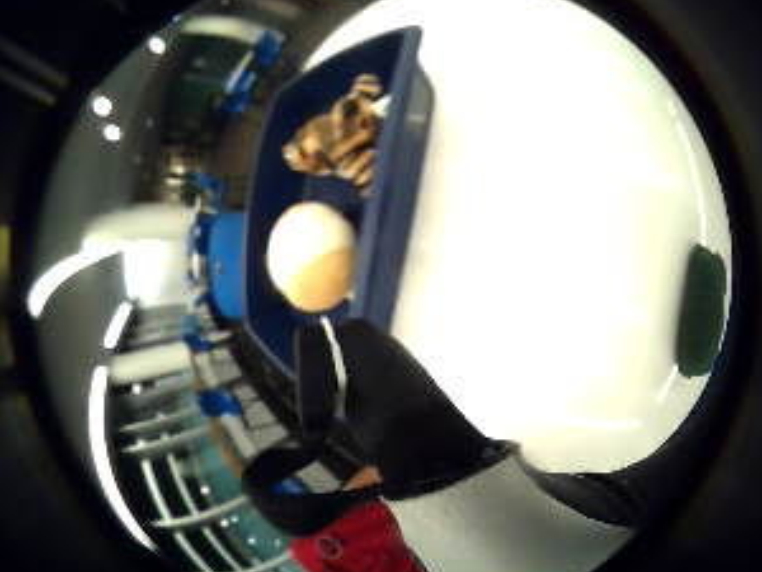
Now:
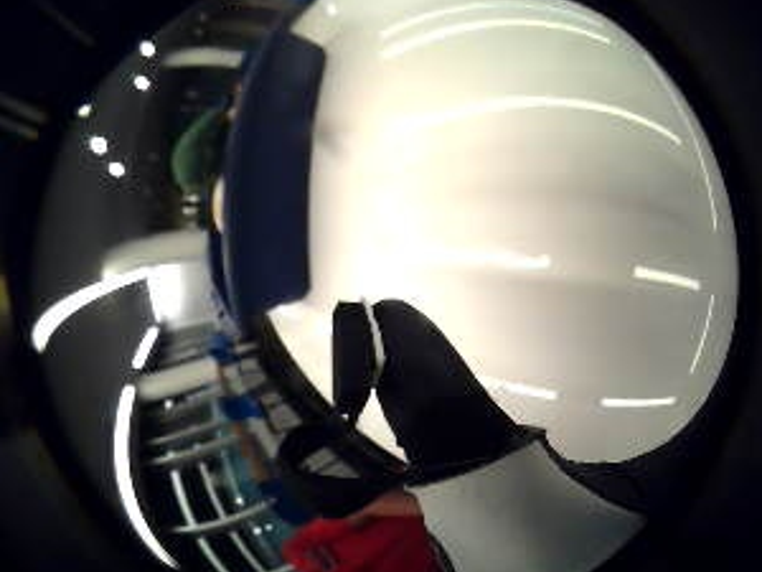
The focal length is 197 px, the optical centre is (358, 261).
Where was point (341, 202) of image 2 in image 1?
[432, 297]
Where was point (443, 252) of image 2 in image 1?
[508, 358]
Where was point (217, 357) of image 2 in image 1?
[189, 343]
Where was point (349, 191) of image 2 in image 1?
[443, 292]
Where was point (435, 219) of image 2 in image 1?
[511, 338]
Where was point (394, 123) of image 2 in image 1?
[503, 253]
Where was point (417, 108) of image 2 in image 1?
[526, 250]
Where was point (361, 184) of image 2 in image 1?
[458, 291]
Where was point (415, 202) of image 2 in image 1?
[501, 322]
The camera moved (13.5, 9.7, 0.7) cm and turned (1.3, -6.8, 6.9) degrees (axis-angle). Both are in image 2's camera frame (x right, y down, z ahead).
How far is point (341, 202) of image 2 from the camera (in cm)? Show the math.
Match in image 1: (432, 297)
Lens distortion: small
Corrected for the turn = (432, 297) rotated by (-1.3, 6.8, -6.9) degrees = (465, 293)
Shift in x = 465 - 341 = 124 px
Pixels from centre = 465 - 358 = 107 px
Depth = (focal length * move right - pixels from centre * move ahead) / shift = (197 * 13.5 - 107 * 0.7) / 124 = (2659.5 - 74.9) / 124 = 2584.6 / 124 = 20.8 cm
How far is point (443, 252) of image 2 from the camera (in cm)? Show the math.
Match in image 1: (508, 358)
Lens distortion: too large to triangulate
Depth: about 14.0 cm
